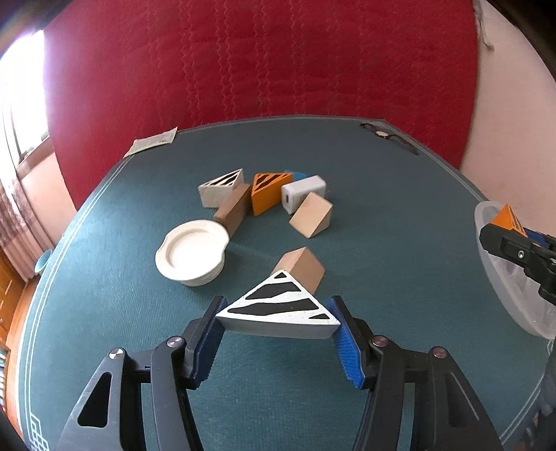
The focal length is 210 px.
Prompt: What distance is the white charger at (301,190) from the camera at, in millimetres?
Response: 212

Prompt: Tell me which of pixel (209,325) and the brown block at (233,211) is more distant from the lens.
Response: brown block at (233,211)

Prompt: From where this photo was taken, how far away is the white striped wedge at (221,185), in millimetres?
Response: 218

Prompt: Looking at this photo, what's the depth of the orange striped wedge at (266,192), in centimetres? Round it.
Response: 22

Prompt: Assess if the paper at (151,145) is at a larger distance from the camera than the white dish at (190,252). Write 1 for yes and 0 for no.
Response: 1

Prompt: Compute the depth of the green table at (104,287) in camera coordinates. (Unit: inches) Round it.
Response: 6

